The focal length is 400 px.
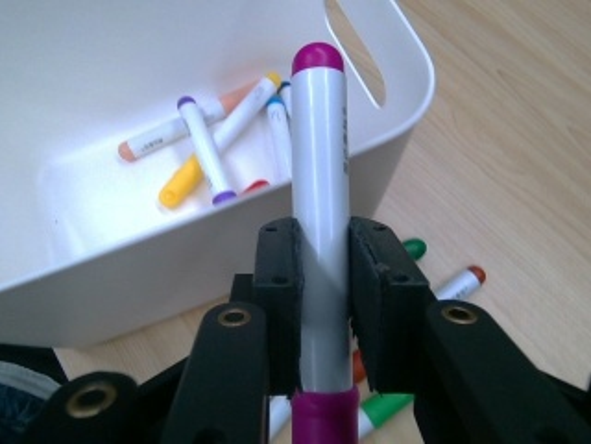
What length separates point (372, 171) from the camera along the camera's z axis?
6.99 inches

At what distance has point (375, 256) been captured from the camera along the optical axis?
0.270 feet

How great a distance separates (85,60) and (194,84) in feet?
0.26

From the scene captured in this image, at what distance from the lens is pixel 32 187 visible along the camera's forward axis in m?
0.30

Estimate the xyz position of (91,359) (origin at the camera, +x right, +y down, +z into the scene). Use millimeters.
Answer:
(-137, 92, 265)

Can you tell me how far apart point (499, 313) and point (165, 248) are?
22.8 centimetres

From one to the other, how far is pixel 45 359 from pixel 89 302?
0.657 ft

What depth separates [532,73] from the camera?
0.35 metres

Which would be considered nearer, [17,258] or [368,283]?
[368,283]

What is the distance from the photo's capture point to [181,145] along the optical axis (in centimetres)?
32.2

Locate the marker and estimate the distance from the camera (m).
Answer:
[318, 156], 0.098 m

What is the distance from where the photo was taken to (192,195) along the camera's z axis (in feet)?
1.00

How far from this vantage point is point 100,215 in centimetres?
30.1

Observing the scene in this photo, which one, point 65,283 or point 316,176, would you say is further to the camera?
point 65,283

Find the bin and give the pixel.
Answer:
(36, 269)

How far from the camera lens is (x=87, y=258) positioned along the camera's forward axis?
0.14m

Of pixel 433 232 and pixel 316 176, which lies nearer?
pixel 316 176

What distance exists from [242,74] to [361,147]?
0.684 ft

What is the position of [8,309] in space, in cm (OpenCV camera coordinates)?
(-11.1, 3.4, 15.1)
